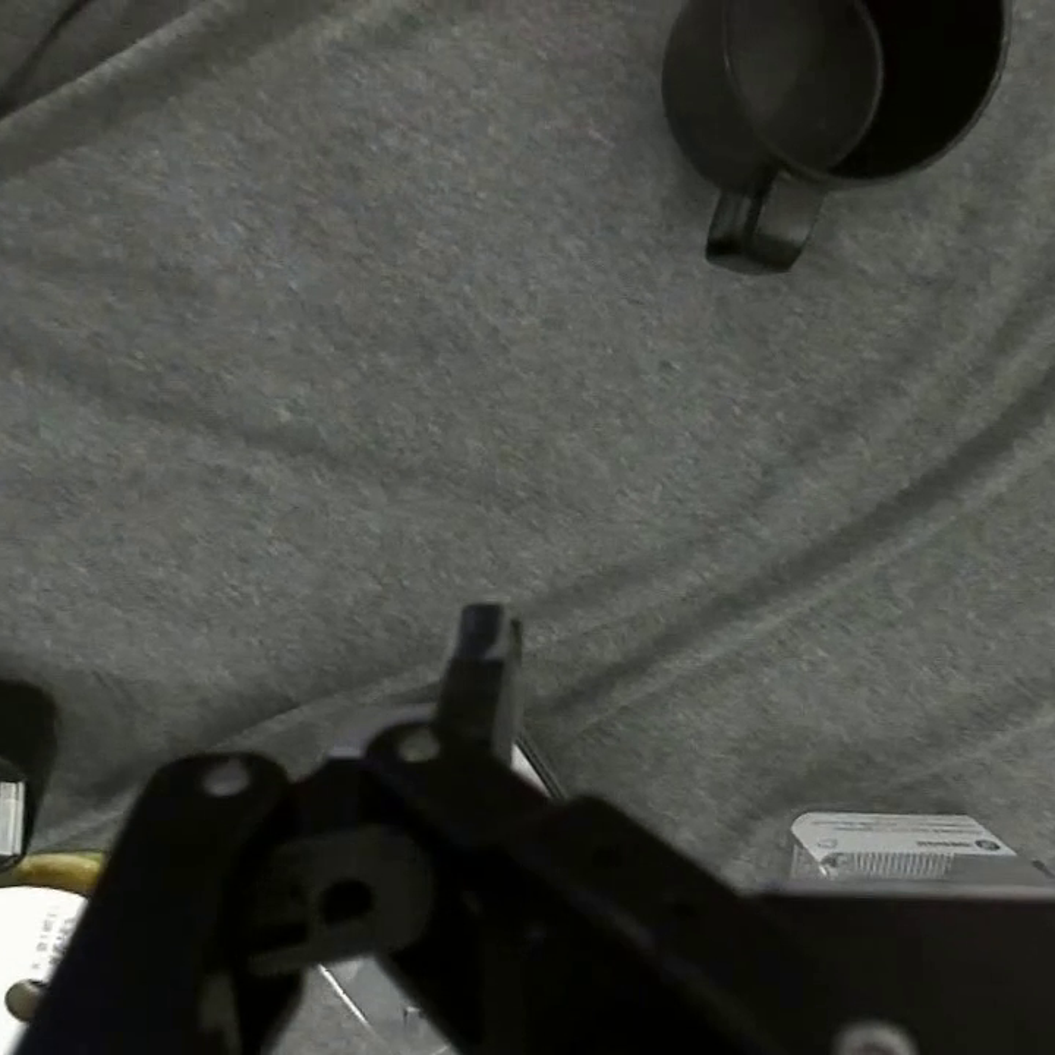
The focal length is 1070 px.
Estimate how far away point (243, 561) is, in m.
0.411
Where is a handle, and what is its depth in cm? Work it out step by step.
Position in the image: (755, 236)
Edge pixels: (745, 273), (781, 172)
Size in the image = sqrt((781 - 745)^2 + (273 - 172)^2) = 107 px
True size: about 3.4 cm
Distance from the camera = focal length * true size / size in the image = 1070 * 3.4 / 107 = 34.0 cm
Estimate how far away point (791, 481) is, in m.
0.437
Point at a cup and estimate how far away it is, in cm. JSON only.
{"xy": [827, 93], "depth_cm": 38.9}
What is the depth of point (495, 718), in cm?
12.7
